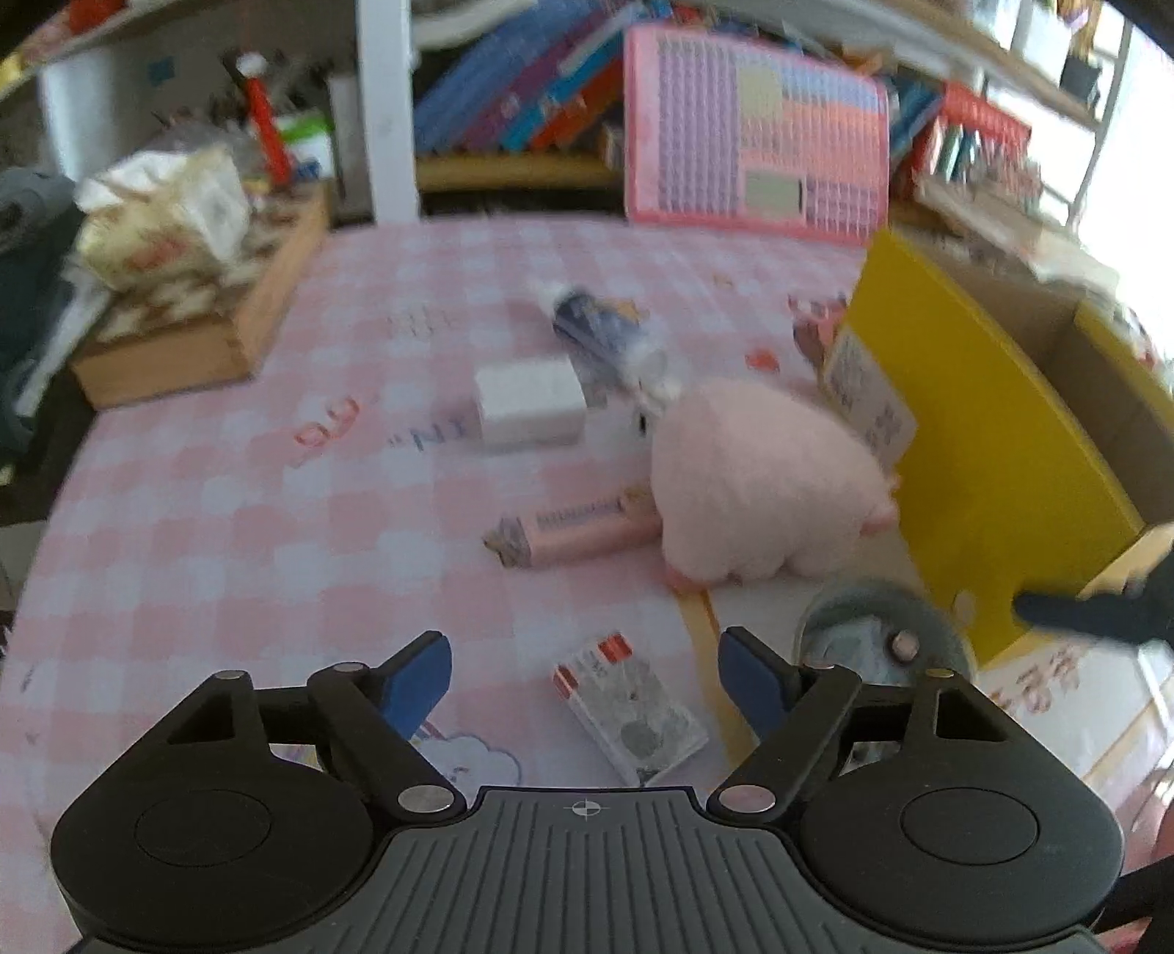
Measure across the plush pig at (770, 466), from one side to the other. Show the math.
Real size ≈ 8.0 cm
Opposite edges: (762, 381), (780, 570)
Size in pixels = sqrt((780 - 762)^2 + (570 - 381)^2) = 190 px
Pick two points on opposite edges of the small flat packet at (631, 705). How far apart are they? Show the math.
Real size ≈ 3.2 cm
Opposite edges: (590, 736), (662, 683)
Size in pixels = sqrt((662 - 590)^2 + (736 - 683)^2) = 89 px
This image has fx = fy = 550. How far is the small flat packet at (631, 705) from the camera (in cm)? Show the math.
Depth = focal length * real size / size in pixels = 550 * 3.2 / 89 = 19.8 cm
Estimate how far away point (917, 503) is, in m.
0.25
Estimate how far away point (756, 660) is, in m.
0.12
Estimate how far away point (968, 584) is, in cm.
21.3
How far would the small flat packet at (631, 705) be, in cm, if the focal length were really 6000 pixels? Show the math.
Depth = focal length * real size / size in pixels = 6000 * 3.2 / 89 = 215.7 cm
